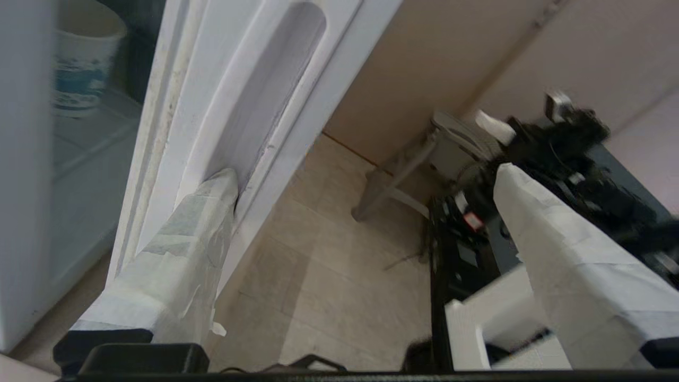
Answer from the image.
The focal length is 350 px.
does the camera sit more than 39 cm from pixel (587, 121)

yes

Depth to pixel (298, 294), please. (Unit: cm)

Its depth is about 149.9 cm.

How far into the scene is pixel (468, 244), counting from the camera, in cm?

Approximately 73.4 cm.

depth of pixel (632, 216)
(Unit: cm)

I'd estimate 67.7 cm.

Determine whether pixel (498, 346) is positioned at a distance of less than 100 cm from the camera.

yes

